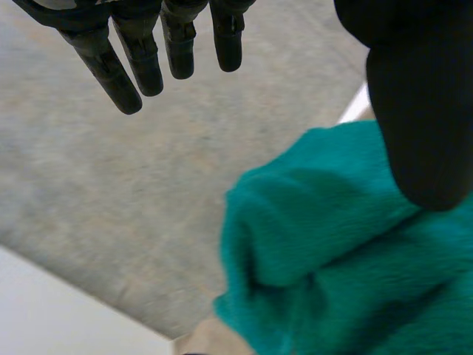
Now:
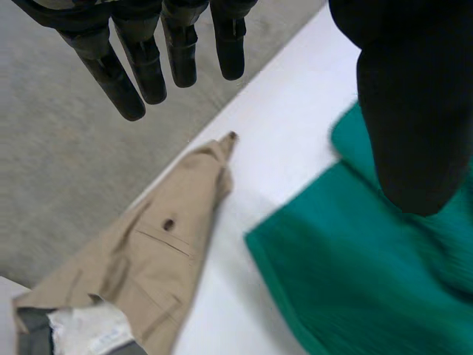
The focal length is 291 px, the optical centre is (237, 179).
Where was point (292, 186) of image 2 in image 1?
out of view
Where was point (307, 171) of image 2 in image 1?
out of view
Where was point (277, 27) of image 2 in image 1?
out of view
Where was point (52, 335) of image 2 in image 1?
out of view
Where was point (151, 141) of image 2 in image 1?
[287, 126]
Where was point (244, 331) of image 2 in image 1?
out of view
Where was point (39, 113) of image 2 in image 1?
[161, 106]
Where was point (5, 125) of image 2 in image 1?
[127, 125]
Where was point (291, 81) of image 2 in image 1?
out of view
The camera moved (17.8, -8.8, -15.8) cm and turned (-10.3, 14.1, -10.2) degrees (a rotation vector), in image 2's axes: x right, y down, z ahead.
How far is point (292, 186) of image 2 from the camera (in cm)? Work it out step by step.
Match in image 1: out of view, so can't triangulate
Depth by eye ≈ 33.7 cm
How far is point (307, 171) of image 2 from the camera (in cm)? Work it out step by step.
Match in image 1: out of view, so can't triangulate
Depth by eye ≈ 33.8 cm
